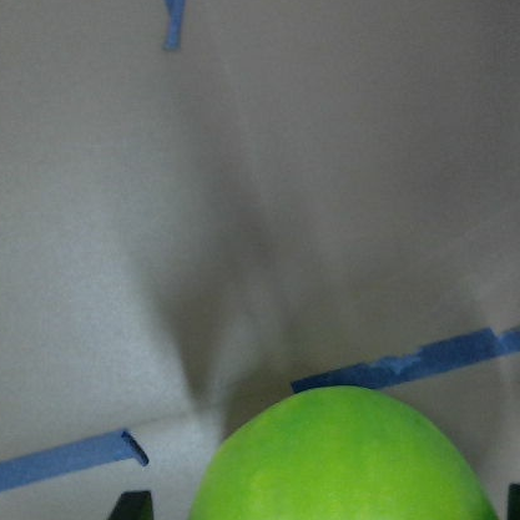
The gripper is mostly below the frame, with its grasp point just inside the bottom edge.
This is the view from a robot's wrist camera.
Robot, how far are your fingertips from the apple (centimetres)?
About 3.8cm
